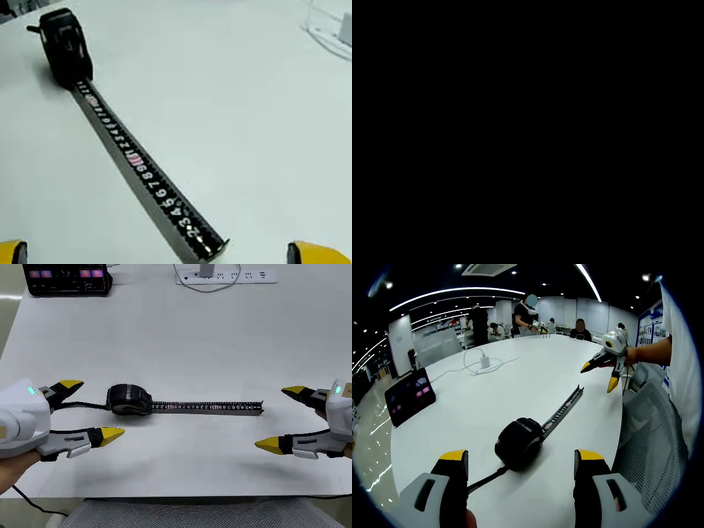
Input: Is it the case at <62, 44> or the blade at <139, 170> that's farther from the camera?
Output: the case
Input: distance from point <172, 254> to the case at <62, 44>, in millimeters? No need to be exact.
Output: 249 mm
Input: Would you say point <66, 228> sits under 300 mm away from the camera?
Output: yes
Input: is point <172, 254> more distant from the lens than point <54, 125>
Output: no
